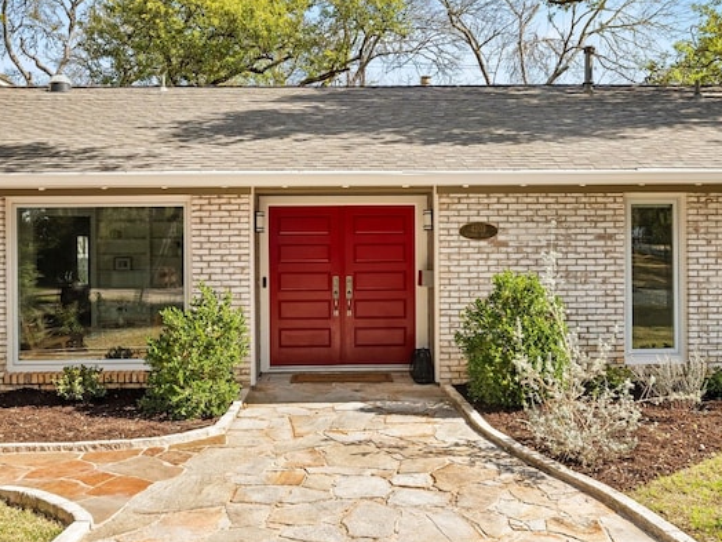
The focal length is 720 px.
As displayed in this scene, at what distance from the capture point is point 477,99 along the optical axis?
37.2ft

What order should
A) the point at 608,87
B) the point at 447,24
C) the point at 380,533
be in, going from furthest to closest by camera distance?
the point at 447,24 > the point at 608,87 > the point at 380,533

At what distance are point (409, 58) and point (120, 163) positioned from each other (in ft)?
59.3

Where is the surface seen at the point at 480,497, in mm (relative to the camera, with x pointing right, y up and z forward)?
(791, -1501, 4811)

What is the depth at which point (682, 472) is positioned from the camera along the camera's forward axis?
16.8 feet

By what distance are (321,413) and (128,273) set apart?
2852mm

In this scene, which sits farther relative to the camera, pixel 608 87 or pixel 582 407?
pixel 608 87

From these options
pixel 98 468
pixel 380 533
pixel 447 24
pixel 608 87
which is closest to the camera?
pixel 380 533

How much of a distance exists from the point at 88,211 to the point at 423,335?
4309 mm

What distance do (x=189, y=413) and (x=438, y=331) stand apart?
302 centimetres

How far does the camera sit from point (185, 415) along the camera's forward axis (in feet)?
22.0

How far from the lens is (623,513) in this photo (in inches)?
178

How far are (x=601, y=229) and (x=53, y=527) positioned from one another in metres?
6.43

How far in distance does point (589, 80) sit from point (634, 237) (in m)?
4.52

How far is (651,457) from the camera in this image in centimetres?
544

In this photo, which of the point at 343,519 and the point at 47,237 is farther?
the point at 47,237

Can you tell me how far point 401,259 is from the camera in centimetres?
938

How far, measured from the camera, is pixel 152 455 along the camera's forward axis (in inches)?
226

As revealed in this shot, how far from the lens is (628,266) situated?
8.44 m

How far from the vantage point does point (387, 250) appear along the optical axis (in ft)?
30.7

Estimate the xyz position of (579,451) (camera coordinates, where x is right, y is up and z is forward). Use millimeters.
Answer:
(1607, -1330, 5351)

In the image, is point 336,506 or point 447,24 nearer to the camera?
point 336,506

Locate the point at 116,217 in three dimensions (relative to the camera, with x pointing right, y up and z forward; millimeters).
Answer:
(-2766, 608, 8142)
